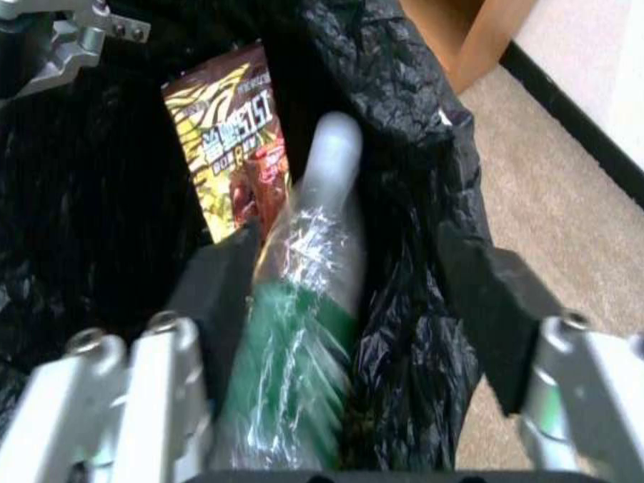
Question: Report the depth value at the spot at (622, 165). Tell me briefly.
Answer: I'd estimate 82.8 cm.

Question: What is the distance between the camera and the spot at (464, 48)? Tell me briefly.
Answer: I'd estimate 67.5 cm.

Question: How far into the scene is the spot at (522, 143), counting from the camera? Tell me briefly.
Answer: The depth is 80.5 cm.

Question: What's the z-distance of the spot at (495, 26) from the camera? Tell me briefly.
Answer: 71.6 cm or so.

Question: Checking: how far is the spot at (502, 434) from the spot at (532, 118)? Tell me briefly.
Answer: About 64.5 cm apart.

